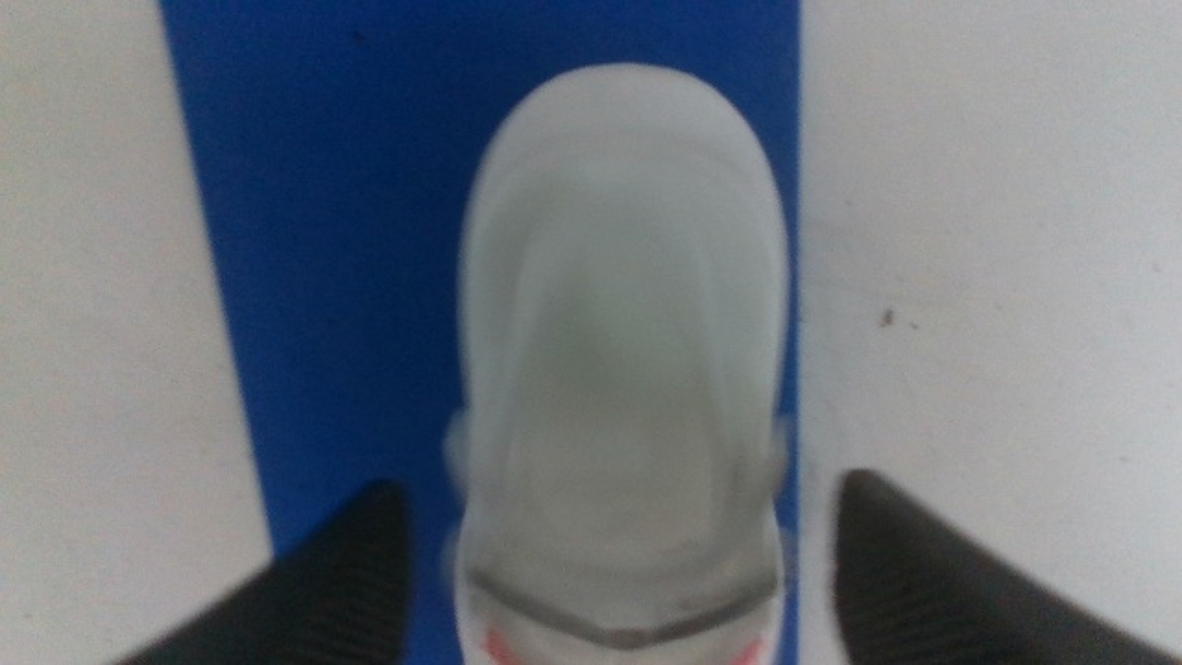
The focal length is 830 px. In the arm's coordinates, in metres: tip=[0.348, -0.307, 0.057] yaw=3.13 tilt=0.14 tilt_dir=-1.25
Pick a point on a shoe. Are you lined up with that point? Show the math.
Shoe: pixel (617, 442)
Going straight down, the gripper lands at: (627, 481)
Offset right in the image ≈ -0.001 m
Offset up in the image ≈ 0.007 m
Image right, in the arm's axes = (cos(yaw), sin(yaw)) = (cos(3.13), sin(3.13)) = (-1.000, 0.012)
Image up, in the arm's axes = (-sin(yaw), cos(yaw)) = (-0.012, -1.000)
Move = offset right × image right + offset up × image up = -0.001 × (-1.000, 0.012) + 0.007 × (-0.012, -1.000) = (0.001, -0.007) m
New position = tip + move = (0.348, -0.307) + (0.001, -0.007) = (0.349, -0.314) m
Distance to move = √(0.001² + (-0.007)²) = 0.007 m
Lined up (within 0.02 m)? 0.007 < 0.02, so yes
